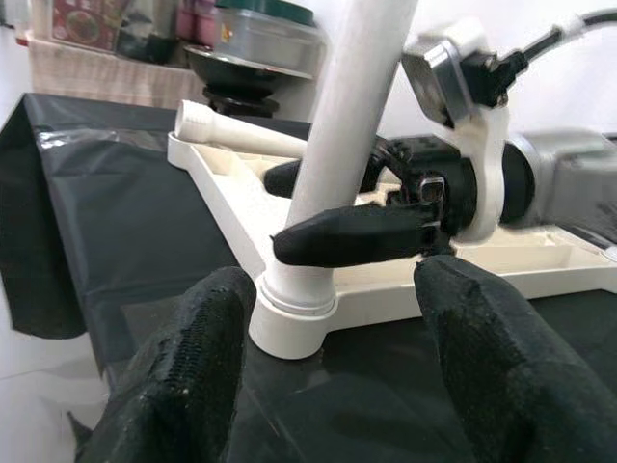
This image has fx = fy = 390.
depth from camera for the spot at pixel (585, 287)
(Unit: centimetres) 44 cm
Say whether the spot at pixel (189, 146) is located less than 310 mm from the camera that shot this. no
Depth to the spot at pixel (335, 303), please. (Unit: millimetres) 256 mm
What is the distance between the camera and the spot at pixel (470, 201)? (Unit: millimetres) 205 mm
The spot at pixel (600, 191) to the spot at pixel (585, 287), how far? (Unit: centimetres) 30 cm
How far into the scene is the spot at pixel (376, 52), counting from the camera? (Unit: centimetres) 17 cm
